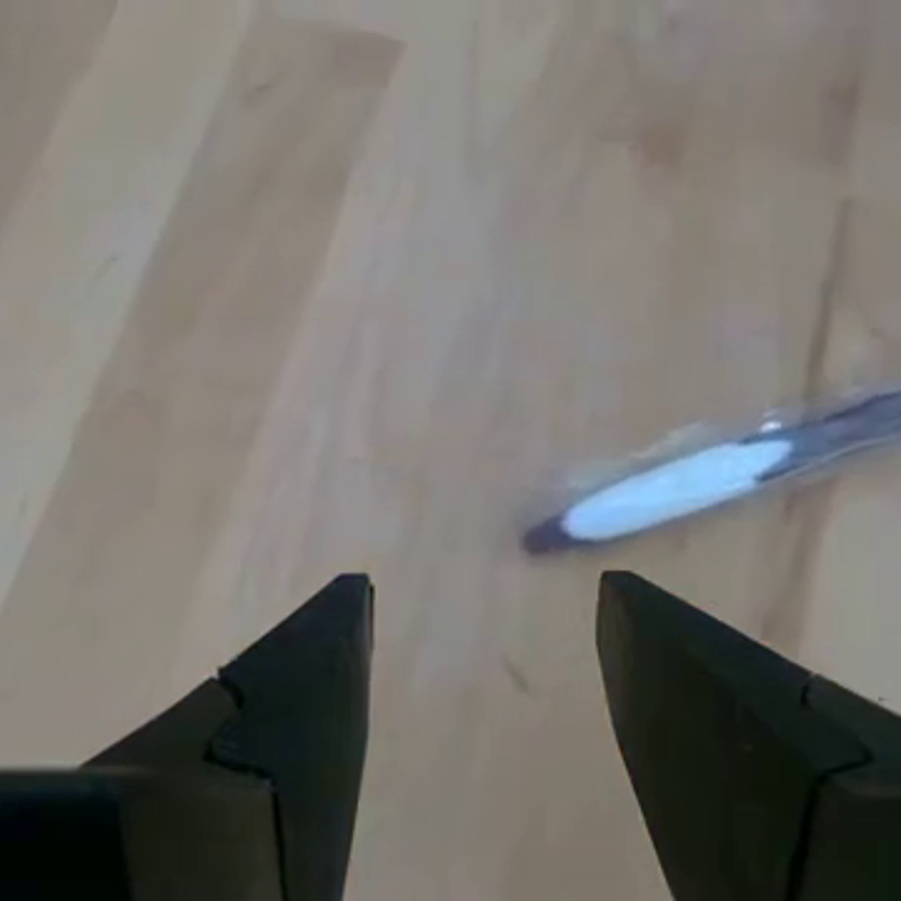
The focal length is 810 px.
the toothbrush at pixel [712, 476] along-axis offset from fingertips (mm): 94
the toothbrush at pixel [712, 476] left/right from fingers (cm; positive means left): -7
